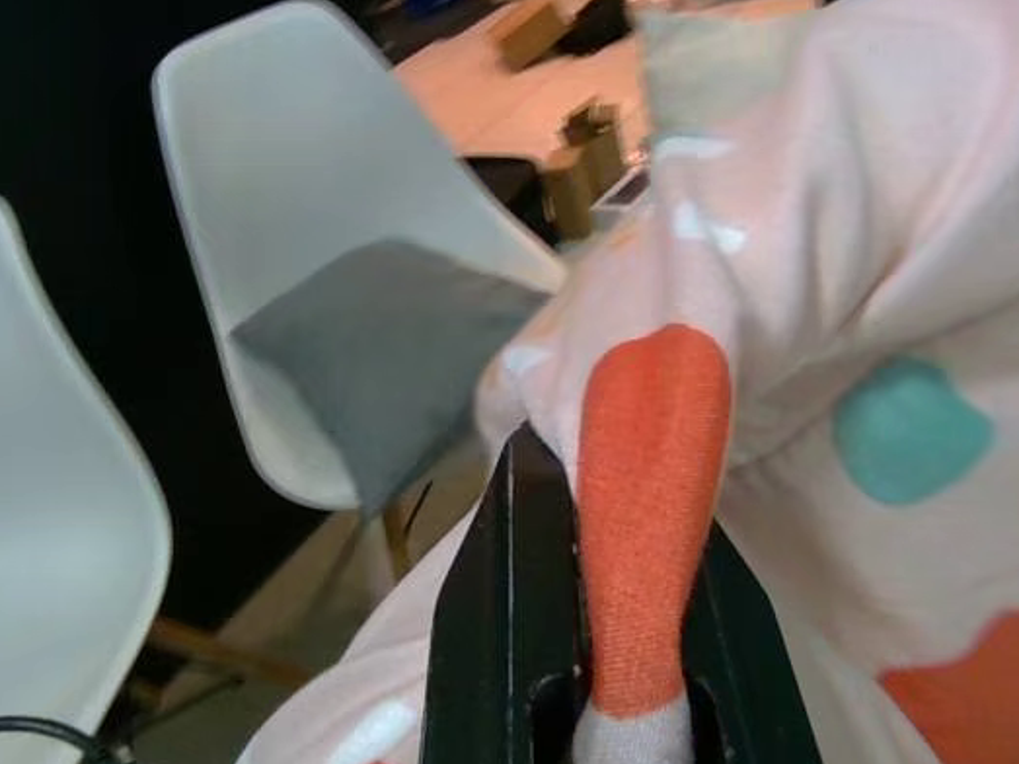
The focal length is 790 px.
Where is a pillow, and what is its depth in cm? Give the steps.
Location: (382, 338)
Endpoints: (316, 412), (498, 277)
Size in pixels = sqrt((498 - 316)**2 + (412 - 277)**2) = 227 px
Physical size ~ 26.0 cm
Depth = focal length * physical size / size in pixels = 790 * 26.0 / 227 = 90.5 cm
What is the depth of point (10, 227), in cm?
82.0
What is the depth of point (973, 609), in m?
0.125
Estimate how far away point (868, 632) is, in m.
0.127
